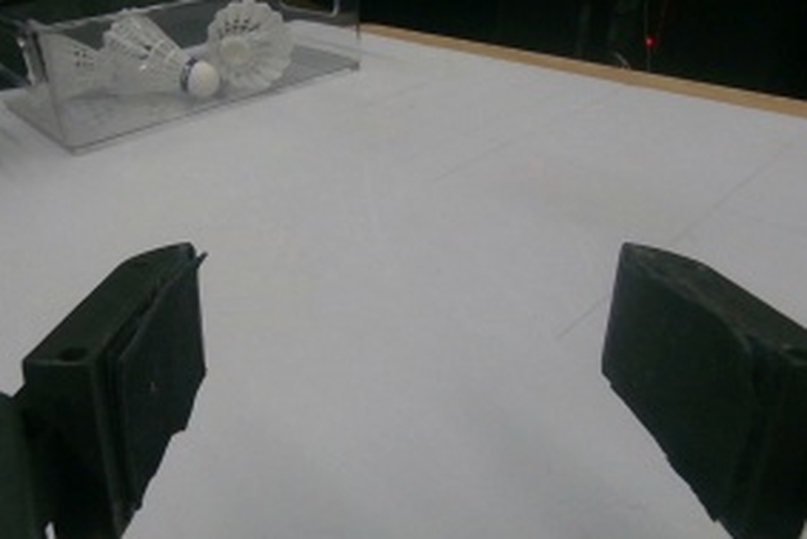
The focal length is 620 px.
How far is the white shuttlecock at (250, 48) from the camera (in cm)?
42.3
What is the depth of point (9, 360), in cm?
22.5
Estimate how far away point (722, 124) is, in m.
0.376
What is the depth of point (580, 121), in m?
0.392
